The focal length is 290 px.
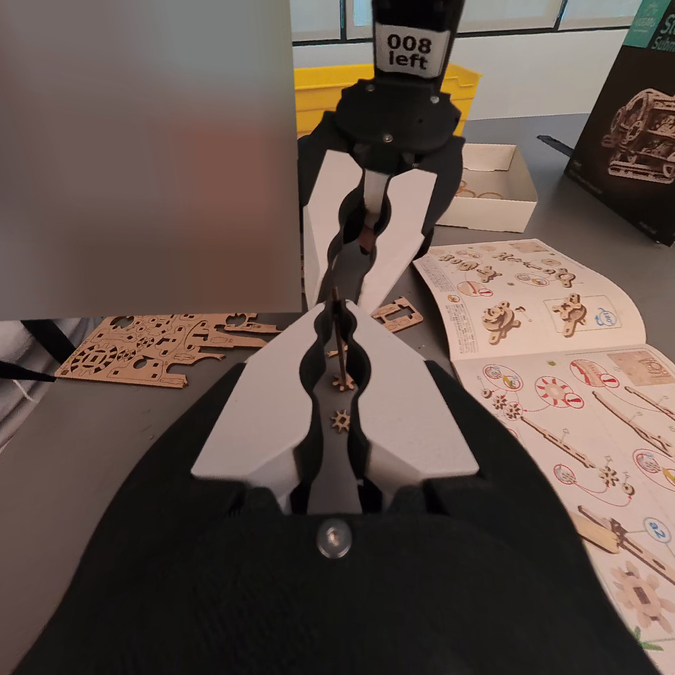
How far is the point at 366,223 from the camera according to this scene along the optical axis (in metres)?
0.21

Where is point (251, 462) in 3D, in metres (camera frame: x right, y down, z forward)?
(-0.019, 0.028, 0.067)

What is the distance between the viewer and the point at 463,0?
13.2 centimetres

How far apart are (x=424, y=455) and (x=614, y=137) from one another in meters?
0.47

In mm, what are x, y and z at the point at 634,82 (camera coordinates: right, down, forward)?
(313, -270, 303)

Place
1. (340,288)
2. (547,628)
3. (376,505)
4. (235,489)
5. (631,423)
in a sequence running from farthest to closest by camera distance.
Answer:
1. (340,288)
2. (631,423)
3. (376,505)
4. (235,489)
5. (547,628)

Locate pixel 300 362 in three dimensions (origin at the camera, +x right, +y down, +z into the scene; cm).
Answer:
(-1.2, 0.8, 9.6)

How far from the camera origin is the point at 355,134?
17.1cm

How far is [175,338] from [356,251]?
190 millimetres

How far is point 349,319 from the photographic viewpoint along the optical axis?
0.12 m

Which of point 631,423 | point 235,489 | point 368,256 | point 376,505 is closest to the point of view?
point 235,489

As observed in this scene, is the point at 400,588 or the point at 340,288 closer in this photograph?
the point at 400,588

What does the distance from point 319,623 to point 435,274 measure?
0.25 meters

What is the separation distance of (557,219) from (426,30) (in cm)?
27.7

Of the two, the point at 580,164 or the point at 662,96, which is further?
the point at 580,164

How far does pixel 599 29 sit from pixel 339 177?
3.40m

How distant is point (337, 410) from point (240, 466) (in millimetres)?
124

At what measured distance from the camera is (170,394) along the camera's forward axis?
20.0 cm

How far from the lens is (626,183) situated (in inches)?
12.52

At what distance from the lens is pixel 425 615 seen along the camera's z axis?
0.04 m

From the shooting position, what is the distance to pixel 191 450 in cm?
7.0

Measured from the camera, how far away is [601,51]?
2124 mm

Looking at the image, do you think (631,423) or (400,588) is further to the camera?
(631,423)
